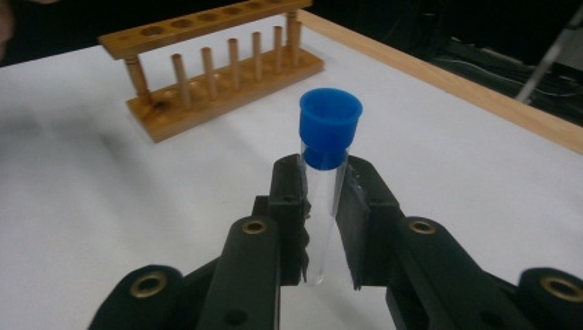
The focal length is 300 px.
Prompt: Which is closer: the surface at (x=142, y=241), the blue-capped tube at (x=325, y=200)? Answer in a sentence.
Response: The blue-capped tube at (x=325, y=200) is in front.

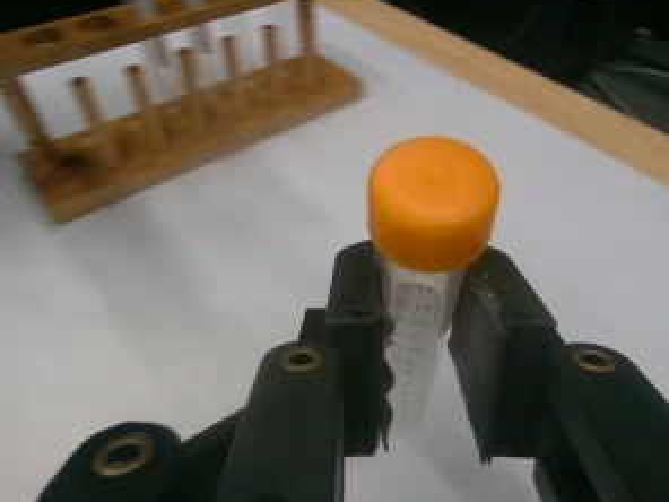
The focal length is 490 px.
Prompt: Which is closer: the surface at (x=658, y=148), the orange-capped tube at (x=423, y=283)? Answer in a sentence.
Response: The orange-capped tube at (x=423, y=283) is in front.

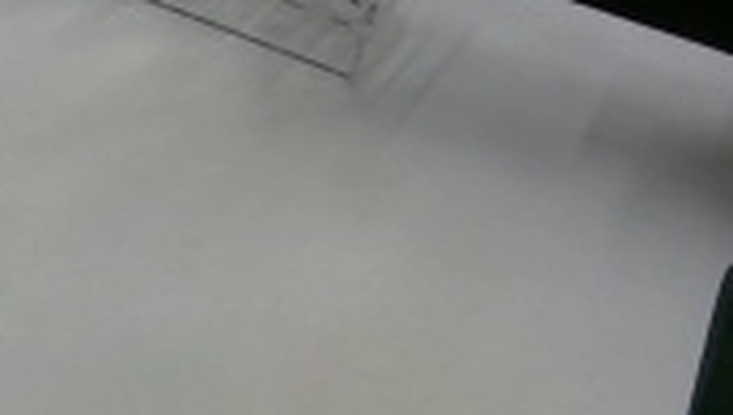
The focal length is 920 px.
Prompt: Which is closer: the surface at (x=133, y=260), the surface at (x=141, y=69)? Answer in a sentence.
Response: The surface at (x=133, y=260) is in front.

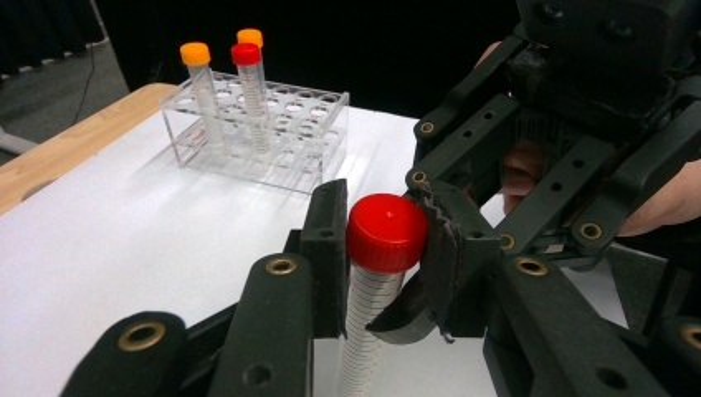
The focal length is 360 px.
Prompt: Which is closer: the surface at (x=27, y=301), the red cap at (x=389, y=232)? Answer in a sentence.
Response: The red cap at (x=389, y=232) is in front.

